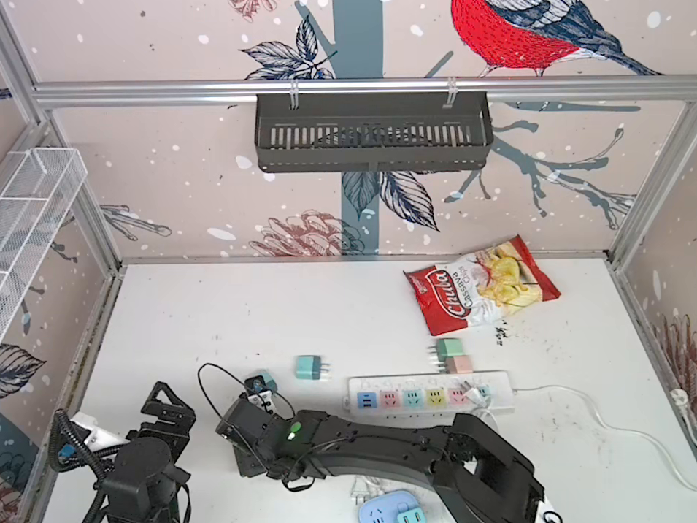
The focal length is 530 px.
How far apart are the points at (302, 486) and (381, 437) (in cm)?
21.9
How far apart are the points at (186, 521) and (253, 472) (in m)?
0.184
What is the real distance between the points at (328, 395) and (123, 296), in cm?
52.6
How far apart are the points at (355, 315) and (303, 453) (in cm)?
51.9
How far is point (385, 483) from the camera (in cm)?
61.3
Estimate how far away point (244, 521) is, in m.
0.860
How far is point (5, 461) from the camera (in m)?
0.902
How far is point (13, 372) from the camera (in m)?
0.926
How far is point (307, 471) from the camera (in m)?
0.683
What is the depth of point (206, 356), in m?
1.065
